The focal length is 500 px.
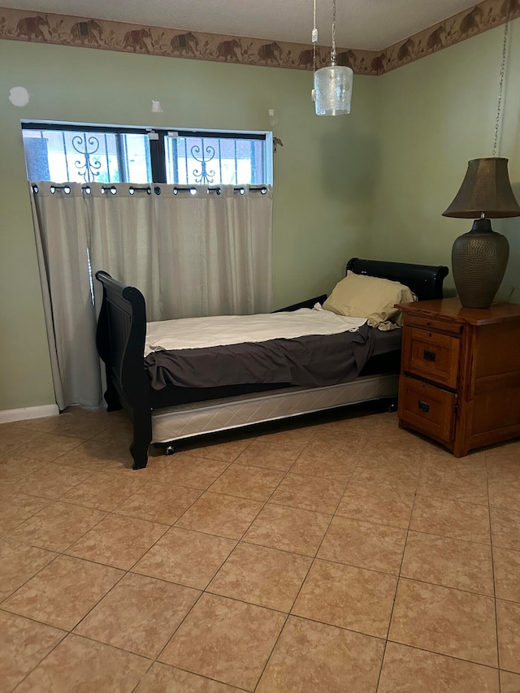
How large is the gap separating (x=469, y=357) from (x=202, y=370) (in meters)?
1.41

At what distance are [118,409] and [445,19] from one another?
3398 millimetres

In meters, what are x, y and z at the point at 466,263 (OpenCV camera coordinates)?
(1.13, -0.45, 2.70)

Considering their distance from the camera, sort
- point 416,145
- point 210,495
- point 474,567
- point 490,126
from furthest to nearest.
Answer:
point 416,145 > point 490,126 > point 210,495 > point 474,567

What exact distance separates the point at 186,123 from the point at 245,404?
2.01 metres

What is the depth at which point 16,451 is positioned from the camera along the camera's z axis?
2.91m

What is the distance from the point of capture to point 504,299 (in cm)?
304

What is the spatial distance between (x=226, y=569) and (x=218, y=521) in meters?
0.31

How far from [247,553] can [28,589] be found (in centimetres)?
81

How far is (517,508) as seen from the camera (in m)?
2.24

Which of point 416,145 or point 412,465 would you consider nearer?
point 412,465

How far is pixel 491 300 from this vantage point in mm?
2764

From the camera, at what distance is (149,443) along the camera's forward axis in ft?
8.77

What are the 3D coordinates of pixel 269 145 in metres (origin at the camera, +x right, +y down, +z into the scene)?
(0.07, -1.50, 3.71)

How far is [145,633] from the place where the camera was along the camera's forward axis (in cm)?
160

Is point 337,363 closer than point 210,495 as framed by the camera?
No

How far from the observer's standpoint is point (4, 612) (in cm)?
170

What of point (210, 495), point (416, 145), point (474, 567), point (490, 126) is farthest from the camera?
point (416, 145)

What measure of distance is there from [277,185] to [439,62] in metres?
1.35

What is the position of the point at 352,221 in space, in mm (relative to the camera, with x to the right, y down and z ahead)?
(764, -1037, 4113)

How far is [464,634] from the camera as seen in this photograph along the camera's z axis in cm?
158

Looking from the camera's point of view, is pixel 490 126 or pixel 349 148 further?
pixel 349 148

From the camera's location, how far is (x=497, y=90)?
9.71 feet
